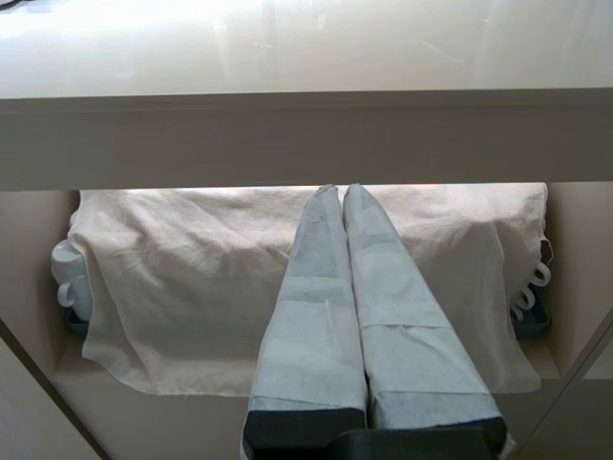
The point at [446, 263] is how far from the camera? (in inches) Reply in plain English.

The camera is separated from the point at [446, 263] by 27.1 in.

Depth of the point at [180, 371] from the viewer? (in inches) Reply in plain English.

The point at [180, 371] has a depth from the camera of 29.5 in.

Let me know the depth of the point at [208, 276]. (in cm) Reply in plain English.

The range from the camera to the point at [208, 276] is 72.4 cm.

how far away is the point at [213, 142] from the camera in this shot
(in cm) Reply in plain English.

In this image, the depth of the point at [213, 142] is roughly 42.3 cm.

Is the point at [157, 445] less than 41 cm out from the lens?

Nope.

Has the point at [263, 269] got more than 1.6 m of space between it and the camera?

Nope.

